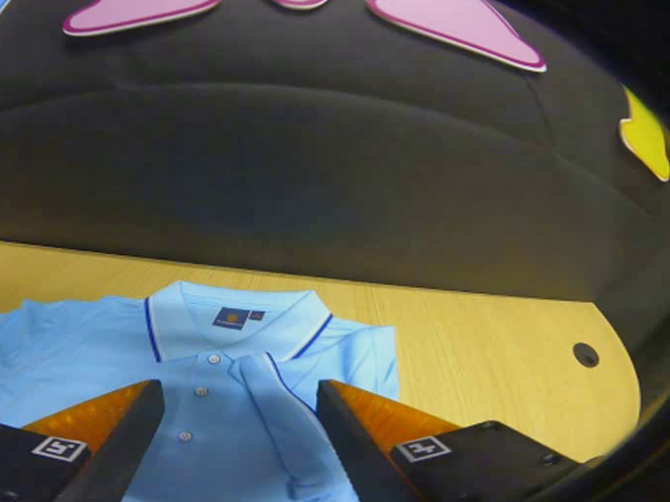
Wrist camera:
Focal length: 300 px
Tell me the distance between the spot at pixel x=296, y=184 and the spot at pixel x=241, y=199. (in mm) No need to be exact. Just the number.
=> 55
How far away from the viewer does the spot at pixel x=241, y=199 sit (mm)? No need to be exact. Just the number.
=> 266
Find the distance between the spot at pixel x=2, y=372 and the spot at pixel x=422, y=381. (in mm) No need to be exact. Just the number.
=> 388
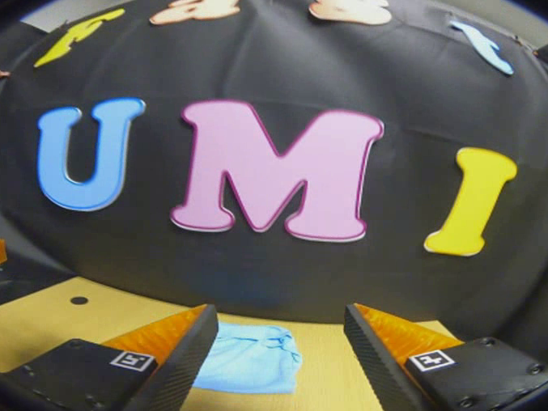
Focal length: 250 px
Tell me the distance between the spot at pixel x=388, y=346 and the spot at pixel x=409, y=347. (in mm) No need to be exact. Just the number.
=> 11
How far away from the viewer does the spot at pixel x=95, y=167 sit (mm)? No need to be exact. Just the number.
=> 460
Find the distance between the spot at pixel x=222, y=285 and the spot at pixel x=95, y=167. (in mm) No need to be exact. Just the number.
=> 453
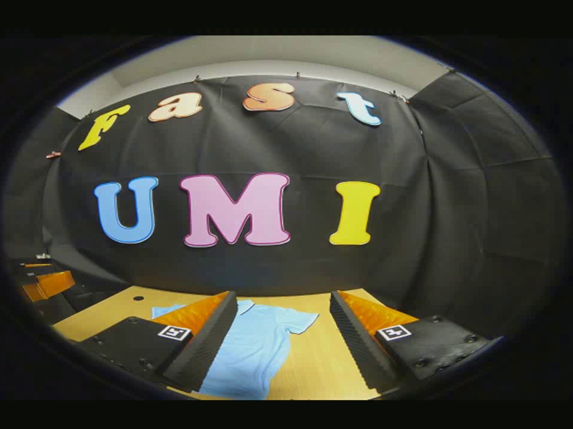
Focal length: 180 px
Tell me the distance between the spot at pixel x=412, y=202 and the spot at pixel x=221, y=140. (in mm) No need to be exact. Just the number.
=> 857
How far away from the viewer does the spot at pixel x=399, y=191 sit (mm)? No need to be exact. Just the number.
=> 684
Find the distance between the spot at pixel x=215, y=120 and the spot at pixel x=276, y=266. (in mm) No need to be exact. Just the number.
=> 678
